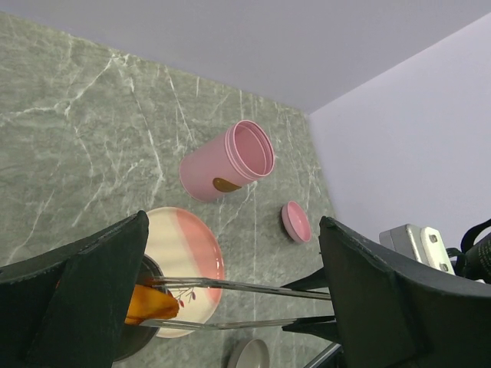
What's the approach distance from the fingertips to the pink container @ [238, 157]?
Approx. 26.4 centimetres.
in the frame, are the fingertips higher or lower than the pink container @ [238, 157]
Lower.
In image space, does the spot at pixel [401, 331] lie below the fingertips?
Yes.
